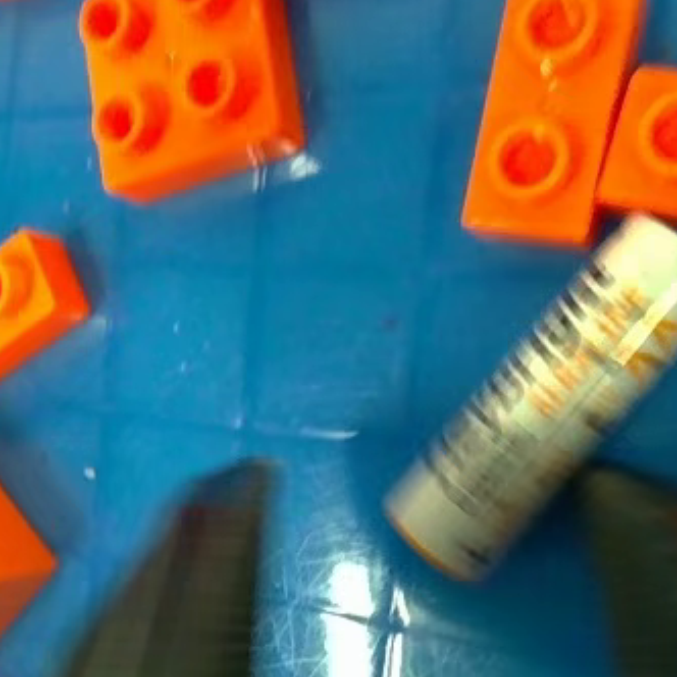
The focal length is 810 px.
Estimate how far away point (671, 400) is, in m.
0.10
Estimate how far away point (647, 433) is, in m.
0.10
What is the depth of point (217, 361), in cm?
12.9
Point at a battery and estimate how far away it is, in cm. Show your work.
Location: (557, 421)
Opposite edges: (508, 355), (602, 437)
Size in the image = √((602 − 508)² + (437 − 355)²) = 125 px
True size ≈ 1.6 cm
Depth = focal length × true size / size in the image = 810 × 1.6 / 125 = 10.4 cm
